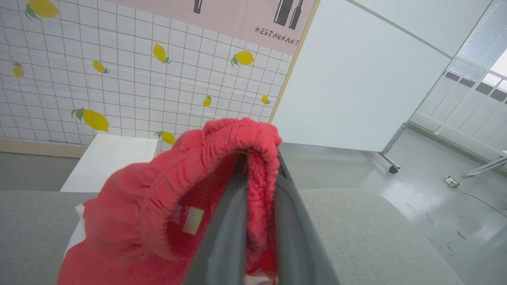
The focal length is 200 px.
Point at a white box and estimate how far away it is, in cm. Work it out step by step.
Pixel: (106, 158)
Opposite edges: (64, 183), (139, 138)
Apparent size = √((139 - 64)² + (183 - 138)²) = 87 px
Actual size ≈ 26.1 cm
Depth = focal length · actual size / apparent size = 200 · 26.1 / 87 = 60.0 cm
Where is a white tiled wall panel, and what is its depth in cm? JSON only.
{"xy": [118, 79], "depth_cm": 60.5}
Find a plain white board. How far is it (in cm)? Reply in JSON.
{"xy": [356, 79], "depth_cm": 95.6}
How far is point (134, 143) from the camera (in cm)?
71.0
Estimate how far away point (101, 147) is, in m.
0.652
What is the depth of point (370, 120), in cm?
115.4
